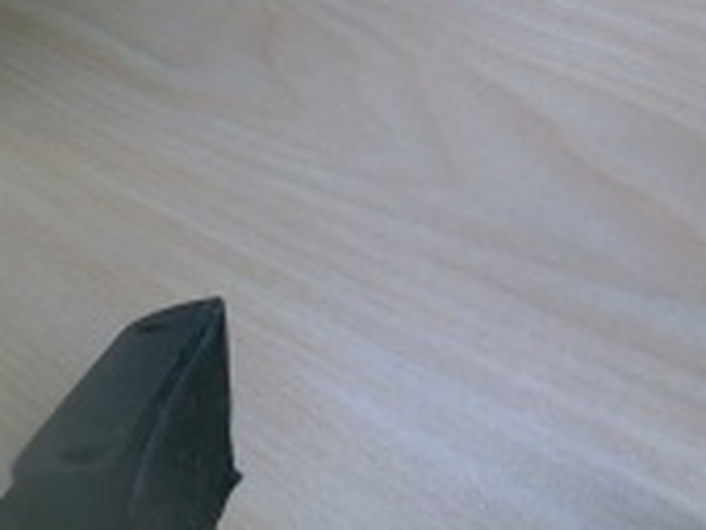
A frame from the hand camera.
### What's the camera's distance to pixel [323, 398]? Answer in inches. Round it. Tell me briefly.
Roughly 6 in.

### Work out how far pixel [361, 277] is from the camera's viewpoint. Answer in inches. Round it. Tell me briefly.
I'd estimate 6 in.

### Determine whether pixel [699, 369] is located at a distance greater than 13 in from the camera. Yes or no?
No

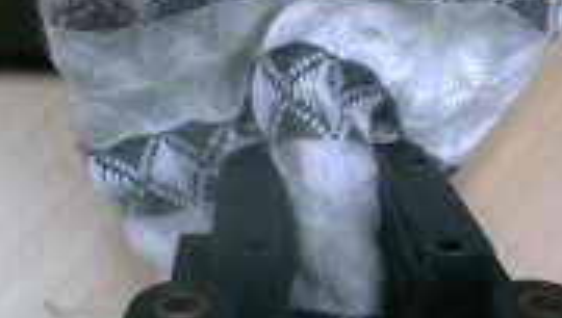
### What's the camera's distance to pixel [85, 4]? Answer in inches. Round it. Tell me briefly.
Roughly 3 in.

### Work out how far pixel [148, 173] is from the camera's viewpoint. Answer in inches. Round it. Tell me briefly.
I'd estimate 3 in.

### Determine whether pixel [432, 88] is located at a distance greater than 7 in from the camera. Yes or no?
No

